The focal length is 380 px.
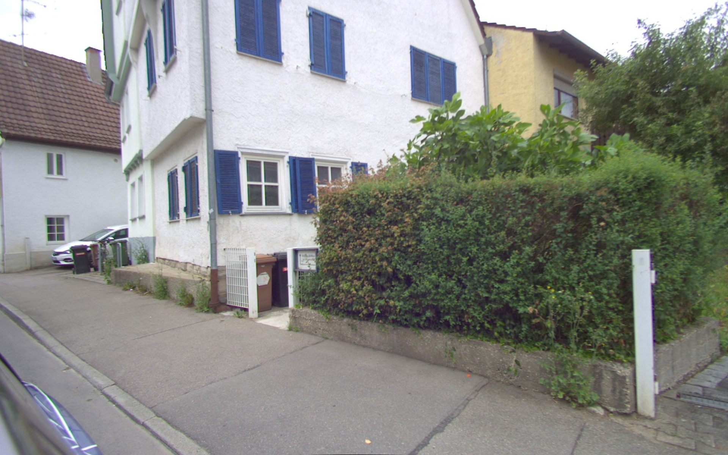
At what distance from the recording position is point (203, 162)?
6.38m

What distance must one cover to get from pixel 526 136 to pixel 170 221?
7551 mm

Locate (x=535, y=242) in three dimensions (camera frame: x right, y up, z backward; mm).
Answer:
(1423, -127, -3037)

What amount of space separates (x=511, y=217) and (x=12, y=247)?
18075 mm

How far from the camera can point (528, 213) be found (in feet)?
9.98

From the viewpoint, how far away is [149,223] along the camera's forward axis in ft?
33.5

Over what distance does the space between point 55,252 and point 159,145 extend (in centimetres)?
976

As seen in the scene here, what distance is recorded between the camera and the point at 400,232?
3.82 m

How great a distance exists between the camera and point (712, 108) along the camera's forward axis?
282 inches

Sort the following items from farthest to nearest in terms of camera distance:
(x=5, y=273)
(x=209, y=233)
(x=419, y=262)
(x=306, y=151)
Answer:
(x=5, y=273), (x=306, y=151), (x=209, y=233), (x=419, y=262)

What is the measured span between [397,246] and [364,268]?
51cm

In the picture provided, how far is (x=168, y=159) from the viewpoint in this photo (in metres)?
8.63

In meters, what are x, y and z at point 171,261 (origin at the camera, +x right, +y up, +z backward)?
(-4.21, -0.78, -8.50)

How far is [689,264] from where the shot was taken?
2.81m

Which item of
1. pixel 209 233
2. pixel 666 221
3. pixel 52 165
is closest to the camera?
pixel 666 221

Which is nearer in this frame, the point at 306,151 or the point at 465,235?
the point at 465,235

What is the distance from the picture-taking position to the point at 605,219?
9.45 feet

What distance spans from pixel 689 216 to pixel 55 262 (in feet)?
59.6

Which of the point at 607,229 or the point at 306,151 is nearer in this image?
the point at 607,229

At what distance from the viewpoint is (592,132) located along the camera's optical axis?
12.2 ft

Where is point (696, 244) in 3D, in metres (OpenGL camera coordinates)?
(2.57, -0.14, -2.88)

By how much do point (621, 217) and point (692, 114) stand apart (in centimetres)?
708
